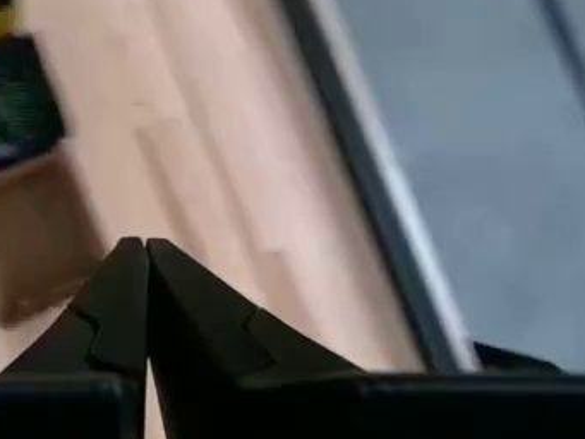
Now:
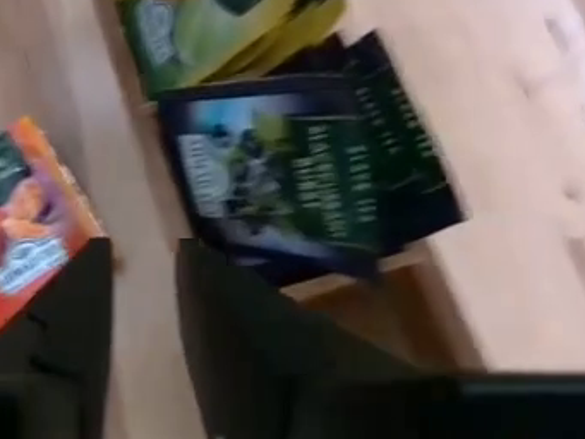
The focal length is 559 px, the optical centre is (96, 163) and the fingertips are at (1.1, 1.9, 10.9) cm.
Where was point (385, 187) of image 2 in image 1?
[39, 103]
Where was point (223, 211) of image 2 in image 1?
out of view
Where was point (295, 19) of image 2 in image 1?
out of view
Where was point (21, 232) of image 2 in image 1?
out of view
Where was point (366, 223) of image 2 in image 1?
[31, 122]
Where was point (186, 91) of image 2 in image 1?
out of view
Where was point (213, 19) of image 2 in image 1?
out of view
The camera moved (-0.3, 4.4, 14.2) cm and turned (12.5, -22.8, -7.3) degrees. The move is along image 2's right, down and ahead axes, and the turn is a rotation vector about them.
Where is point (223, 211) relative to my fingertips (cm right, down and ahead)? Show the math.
Same point in image 1: out of view, so can't triangulate
Estimated depth ≈ 19.8 cm
Right of the camera = (x - centre x) * depth / focal length = (223 - 96) * 19.8 / 559 = 4.5 cm
Down from the camera = (y - centre y) * depth / focal length = (211 - 163) * 19.8 / 559 = 1.7 cm
Offset = (right, down, depth) - fingertips = (4.5, 1.7, 19.8) - (1.1, 1.9, 10.9) = (3.4, -0.2, 8.9) cm
Would closing now pinch that exact spot? no
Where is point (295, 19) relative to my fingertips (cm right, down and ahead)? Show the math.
Same point in image 1: out of view, so can't triangulate
Estimated depth ≈ 18.8 cm
Right of the camera = (x - centre x) * depth / focal length = (295 - 96) * 18.8 / 559 = 6.7 cm
Down from the camera = (y - centre y) * depth / focal length = (19 - 163) * 18.8 / 559 = -4.8 cm
Offset = (right, down, depth) - fingertips = (6.7, -4.8, 18.8) - (1.1, 1.9, 10.9) = (5.6, -6.7, 7.9) cm
Would closing now pinch that exact spot? no
